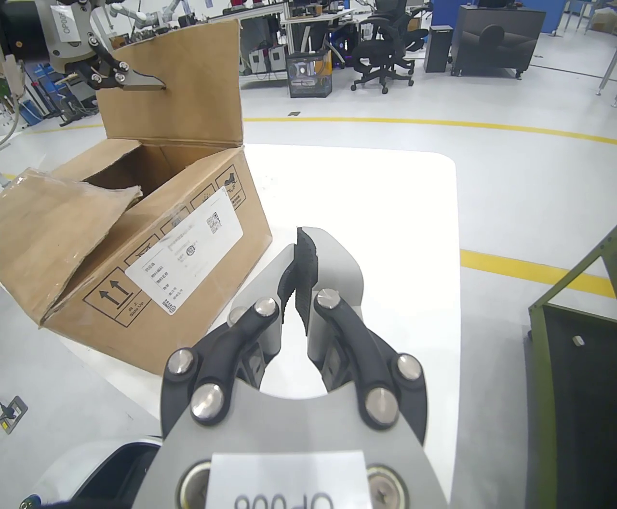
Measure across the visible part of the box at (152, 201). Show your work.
True span ≈ 25.8 cm
Edge pixels: (50, 329), (238, 96)
Span in pixels = √((238 − 50)² + (329 − 96)²) = 299 px
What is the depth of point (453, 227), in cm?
34.3
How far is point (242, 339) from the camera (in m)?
0.076
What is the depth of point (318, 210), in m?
0.419
